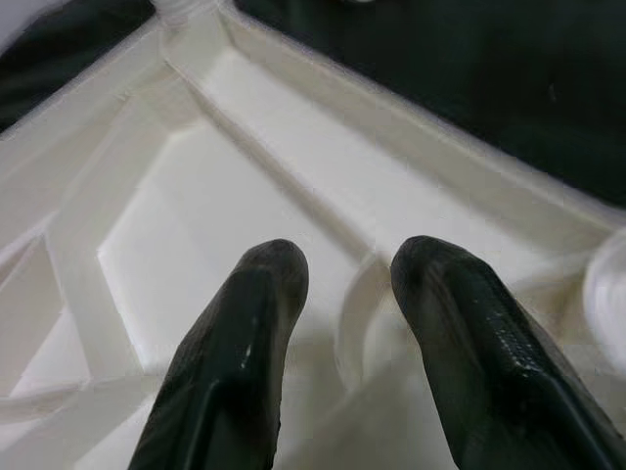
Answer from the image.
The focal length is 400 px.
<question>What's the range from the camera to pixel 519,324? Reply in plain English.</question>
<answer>Close to 6.1 centimetres.</answer>
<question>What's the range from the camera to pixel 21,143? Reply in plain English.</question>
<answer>Close to 21.8 centimetres.</answer>
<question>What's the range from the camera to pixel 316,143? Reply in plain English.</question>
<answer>Close to 17.1 centimetres.</answer>
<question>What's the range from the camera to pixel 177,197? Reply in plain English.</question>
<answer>Close to 19.0 centimetres.</answer>
